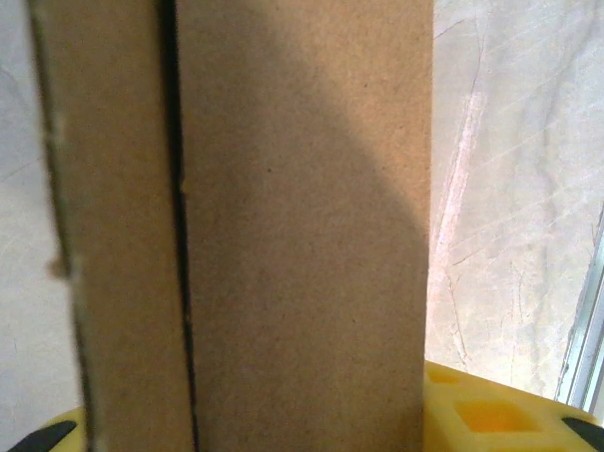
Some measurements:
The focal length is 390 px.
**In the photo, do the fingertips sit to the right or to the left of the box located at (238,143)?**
right

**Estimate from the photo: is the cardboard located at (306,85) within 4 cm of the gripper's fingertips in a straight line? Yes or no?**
no

